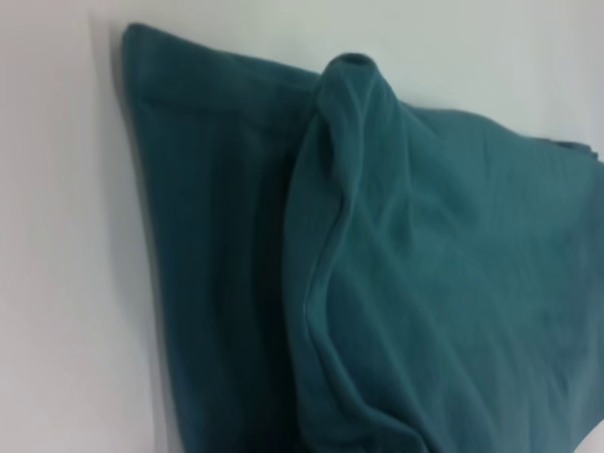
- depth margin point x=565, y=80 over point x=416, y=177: 290 mm
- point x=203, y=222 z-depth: 182 mm
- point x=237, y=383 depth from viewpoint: 183 mm
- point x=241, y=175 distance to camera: 198 mm
